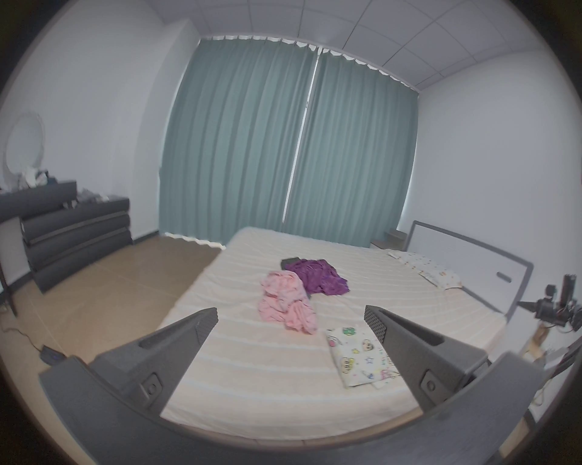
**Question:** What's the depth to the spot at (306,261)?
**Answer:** 75.4 centimeters

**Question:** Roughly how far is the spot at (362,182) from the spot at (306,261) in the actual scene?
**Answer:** 153.4 centimeters

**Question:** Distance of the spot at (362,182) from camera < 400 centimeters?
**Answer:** yes

